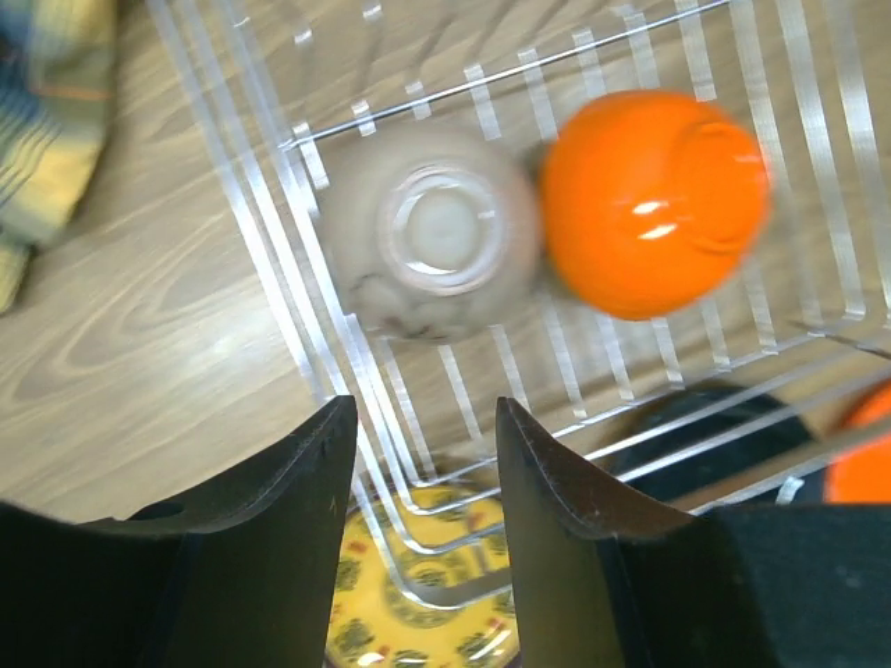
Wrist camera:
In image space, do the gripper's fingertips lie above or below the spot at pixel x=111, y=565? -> above
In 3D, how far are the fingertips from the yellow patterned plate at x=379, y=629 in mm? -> 247
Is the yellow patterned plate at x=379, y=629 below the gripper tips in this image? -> yes
